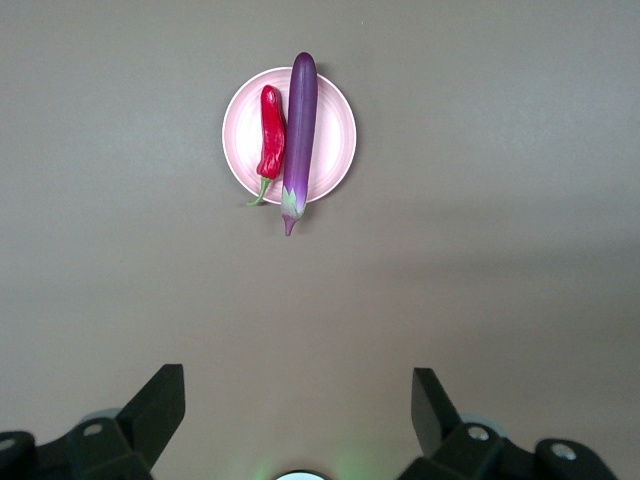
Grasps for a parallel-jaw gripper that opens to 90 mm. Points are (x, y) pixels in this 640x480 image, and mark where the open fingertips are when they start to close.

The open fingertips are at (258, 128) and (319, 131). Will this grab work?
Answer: Yes

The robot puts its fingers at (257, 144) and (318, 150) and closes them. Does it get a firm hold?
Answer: Yes

